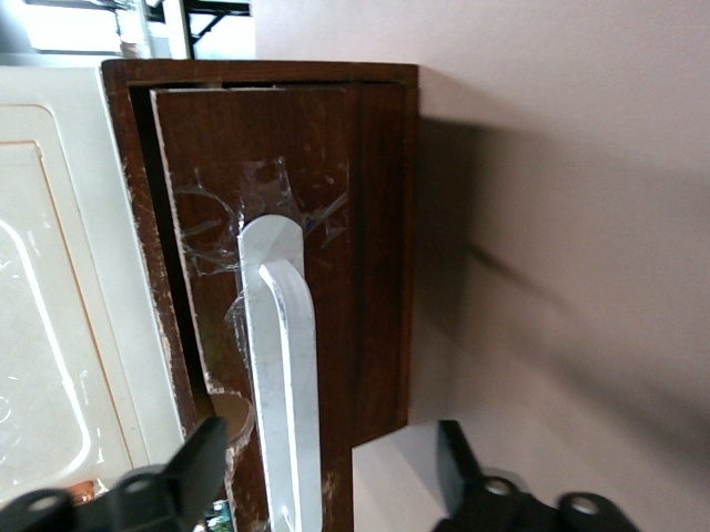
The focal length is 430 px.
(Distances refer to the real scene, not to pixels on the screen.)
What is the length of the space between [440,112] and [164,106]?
20.4 cm

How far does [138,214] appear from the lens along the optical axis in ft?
0.890

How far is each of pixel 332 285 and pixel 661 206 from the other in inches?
6.14

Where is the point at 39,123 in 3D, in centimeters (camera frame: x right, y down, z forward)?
(-18.0, -8.4, 24.2)

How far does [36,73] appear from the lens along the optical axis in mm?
236

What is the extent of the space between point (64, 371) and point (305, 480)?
7.66 inches

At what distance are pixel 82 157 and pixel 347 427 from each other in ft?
0.762

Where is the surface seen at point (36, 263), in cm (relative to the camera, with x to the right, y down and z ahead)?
(-20.0, -0.6, 26.4)

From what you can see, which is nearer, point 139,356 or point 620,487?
point 620,487

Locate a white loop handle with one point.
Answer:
(284, 376)

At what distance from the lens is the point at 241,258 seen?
0.646ft

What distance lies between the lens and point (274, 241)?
200 millimetres

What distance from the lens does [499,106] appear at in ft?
0.845

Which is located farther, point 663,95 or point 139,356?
point 139,356

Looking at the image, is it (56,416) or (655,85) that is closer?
(655,85)

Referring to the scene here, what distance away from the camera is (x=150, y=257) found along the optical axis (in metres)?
0.284

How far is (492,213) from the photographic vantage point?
0.926 ft

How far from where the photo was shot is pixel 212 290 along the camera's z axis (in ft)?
0.654
